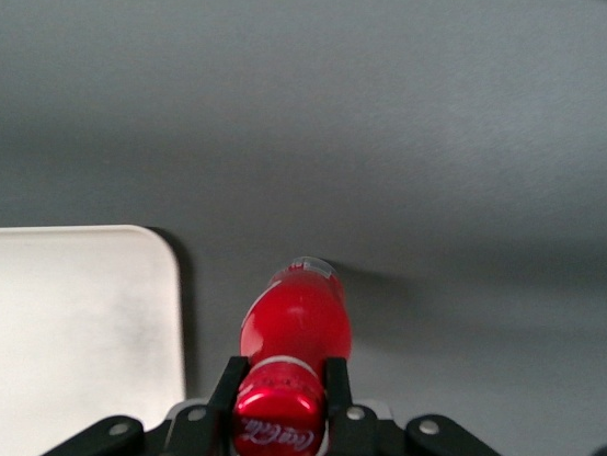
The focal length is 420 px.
Compute the depth of pixel x=88, y=4 in camera coordinates. Measure in metres. A rough figure will do. Leave out the unit. Answer: 0.29
From this vantage point, how far off is pixel x=222, y=238 (metres)? A rough figure will do. Leave out the unit. Answer: 0.29
How far is pixel x=117, y=104 from where the picture was taken (metres)? A rough figure will do. Leave out the unit. Answer: 0.29
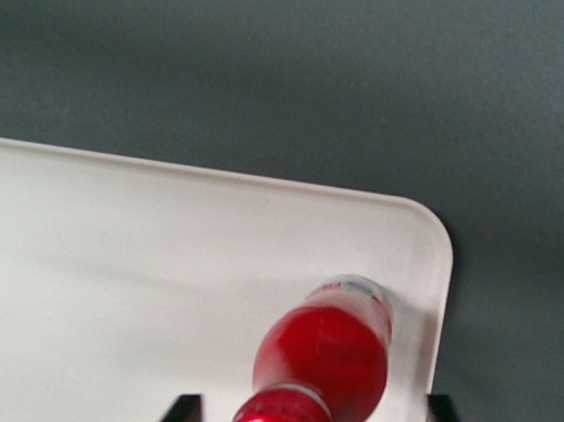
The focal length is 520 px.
Compute the depth of pixel x=331, y=264 in camera coordinates. Measure in metres. A rough figure will do. Leave out the unit. Answer: 0.30
From this vantage point, how far off is pixel x=152, y=80 (metres)? A rough figure will do. Leave out the unit. Answer: 0.33
How far is pixel x=312, y=32 from where the picture was taken (metres)? A rough figure will do. Leave out the unit. Answer: 0.31
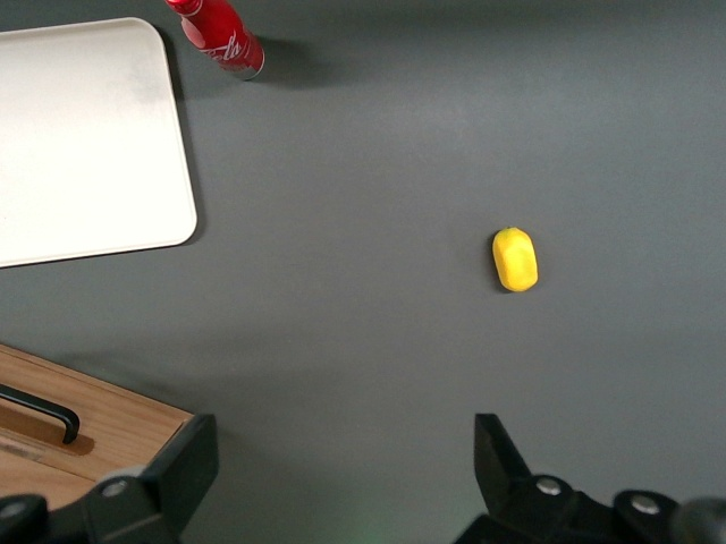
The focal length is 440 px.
Compute the depth of pixel x=461, y=517 in camera coordinates. Measure in metres. A rough figure will do. Leave out the unit. Answer: 0.63
From this vantage point, how far off is pixel x=28, y=316 (metres)? A rough figure will do. Leave out the unit. Answer: 0.56
How far is pixel x=153, y=521 from where the picture was taken (metres)? A rough figure will do. Leave out the unit. Answer: 0.08
